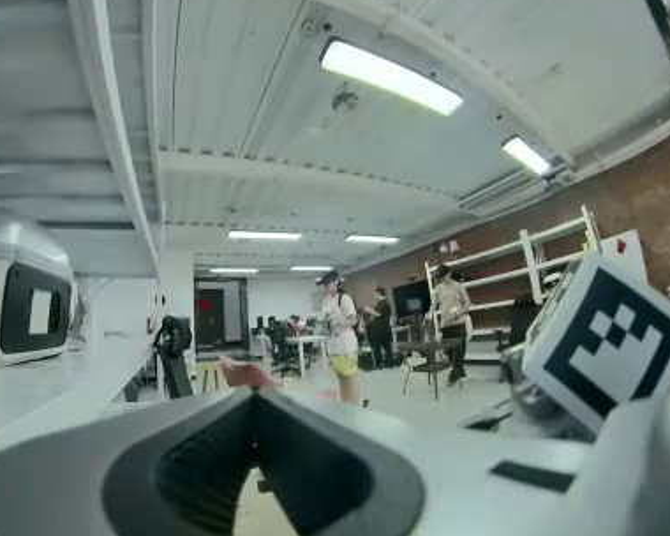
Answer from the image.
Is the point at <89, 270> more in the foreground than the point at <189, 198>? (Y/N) Y
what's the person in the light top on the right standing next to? they're standing next to a dark chair.
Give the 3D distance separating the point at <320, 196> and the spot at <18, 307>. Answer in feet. 12.4 feet
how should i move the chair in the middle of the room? grip it firmly by its frame, lift it clear of the floor and watch out for the people nearby.
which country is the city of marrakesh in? marrakesh is in morocco.
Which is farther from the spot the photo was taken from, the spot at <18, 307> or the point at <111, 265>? The point at <111, 265>
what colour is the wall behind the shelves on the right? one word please brown
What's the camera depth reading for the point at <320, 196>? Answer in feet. 12.6 feet
